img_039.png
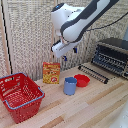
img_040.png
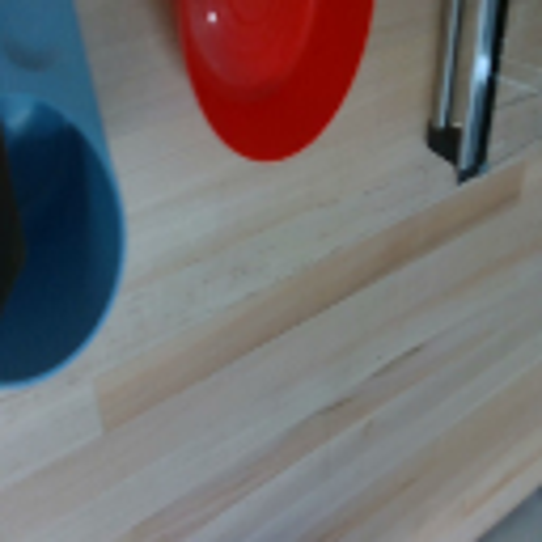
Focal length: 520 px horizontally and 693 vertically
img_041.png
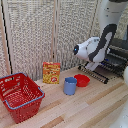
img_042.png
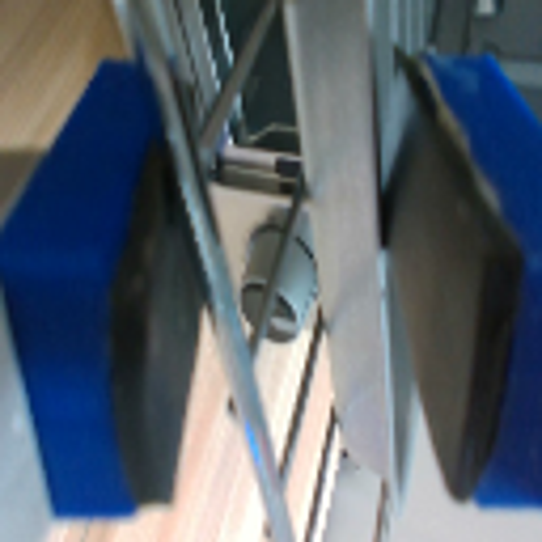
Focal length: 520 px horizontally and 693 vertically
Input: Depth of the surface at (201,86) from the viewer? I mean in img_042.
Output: Somewhere near 20.9 cm.
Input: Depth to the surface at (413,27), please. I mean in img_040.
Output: 36.8 cm.
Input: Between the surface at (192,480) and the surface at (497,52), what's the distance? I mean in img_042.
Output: 21.9 cm
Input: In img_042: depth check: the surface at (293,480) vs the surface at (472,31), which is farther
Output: Looks like the surface at (293,480).
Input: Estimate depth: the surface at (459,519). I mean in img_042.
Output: The depth is 61.4 cm.
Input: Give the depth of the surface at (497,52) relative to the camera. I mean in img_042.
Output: Estimated at 21.2 cm.
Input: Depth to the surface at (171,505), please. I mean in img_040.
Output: 41.6 cm from the camera.
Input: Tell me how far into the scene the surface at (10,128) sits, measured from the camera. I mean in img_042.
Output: The camera is 16.2 cm from the surface at (10,128).
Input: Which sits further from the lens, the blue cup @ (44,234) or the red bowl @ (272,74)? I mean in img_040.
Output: My answer is the red bowl.
